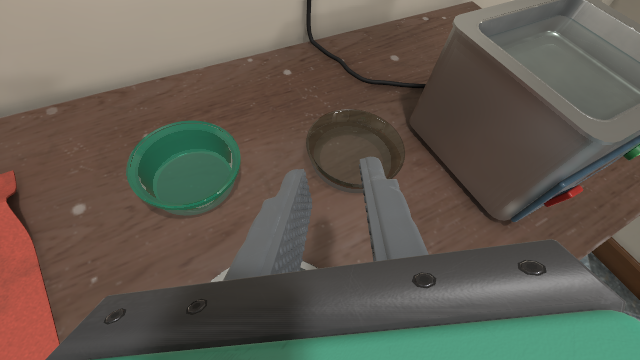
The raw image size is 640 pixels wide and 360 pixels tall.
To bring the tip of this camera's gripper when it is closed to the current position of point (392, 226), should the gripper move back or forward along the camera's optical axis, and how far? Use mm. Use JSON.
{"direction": "back", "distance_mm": 80}

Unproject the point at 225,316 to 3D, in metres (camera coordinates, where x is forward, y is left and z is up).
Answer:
(0.067, 0.020, -0.029)

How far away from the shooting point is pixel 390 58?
18.39 inches

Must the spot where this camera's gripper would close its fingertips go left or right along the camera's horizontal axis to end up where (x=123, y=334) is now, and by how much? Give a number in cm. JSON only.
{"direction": "left", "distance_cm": 5.1}

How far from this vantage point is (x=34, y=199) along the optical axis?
298 millimetres

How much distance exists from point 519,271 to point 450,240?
0.27m

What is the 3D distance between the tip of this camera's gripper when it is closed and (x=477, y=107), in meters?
0.19

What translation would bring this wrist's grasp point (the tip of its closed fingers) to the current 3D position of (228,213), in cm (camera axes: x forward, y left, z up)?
(12.3, 9.8, -3.1)

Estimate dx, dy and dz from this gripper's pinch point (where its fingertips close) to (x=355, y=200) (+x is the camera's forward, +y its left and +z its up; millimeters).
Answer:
(145, -28, -20)

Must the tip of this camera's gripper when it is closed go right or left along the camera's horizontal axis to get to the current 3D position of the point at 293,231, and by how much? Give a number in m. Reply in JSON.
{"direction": "left", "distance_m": 0.020}

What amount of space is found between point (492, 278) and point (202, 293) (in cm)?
6.4

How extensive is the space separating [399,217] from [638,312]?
1557 millimetres

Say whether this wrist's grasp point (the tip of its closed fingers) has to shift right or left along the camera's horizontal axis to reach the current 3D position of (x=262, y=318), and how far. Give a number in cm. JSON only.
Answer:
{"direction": "left", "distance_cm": 2.0}

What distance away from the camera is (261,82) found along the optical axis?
414mm

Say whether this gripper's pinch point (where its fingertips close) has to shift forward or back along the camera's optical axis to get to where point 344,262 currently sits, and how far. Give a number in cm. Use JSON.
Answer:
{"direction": "forward", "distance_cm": 10.8}

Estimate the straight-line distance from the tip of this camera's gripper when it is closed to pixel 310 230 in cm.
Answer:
13.2

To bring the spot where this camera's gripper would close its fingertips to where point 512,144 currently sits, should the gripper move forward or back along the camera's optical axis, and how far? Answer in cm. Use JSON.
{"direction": "forward", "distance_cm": 9.0}

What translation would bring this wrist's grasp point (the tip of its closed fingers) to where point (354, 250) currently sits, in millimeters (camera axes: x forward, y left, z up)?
(115, -24, -65)

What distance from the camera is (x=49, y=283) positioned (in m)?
0.26

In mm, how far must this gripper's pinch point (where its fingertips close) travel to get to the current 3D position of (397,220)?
79
